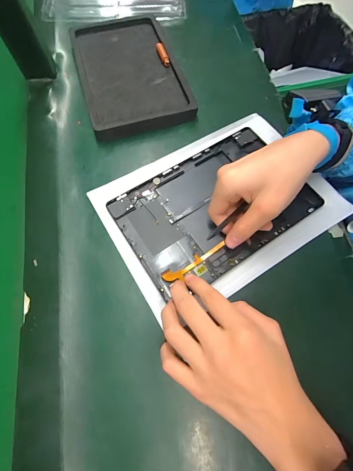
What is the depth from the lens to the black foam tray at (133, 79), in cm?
42.2
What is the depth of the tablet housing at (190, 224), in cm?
32.8
